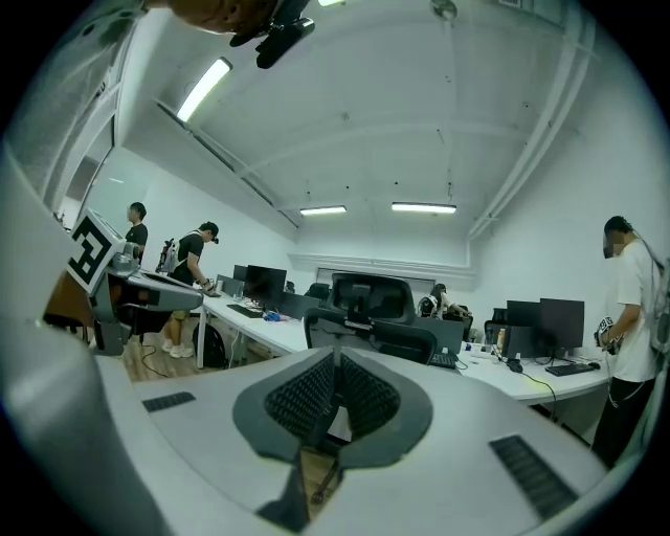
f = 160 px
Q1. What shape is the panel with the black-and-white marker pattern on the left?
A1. Square

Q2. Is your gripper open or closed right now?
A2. It looks open

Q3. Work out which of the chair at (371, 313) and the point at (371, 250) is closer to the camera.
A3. the chair at (371, 313)

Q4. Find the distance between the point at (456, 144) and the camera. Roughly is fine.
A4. about 1.7 meters

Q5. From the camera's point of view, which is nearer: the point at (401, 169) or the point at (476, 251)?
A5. the point at (401, 169)

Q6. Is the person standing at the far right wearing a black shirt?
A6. No, it's white

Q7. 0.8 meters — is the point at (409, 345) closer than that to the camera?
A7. yes

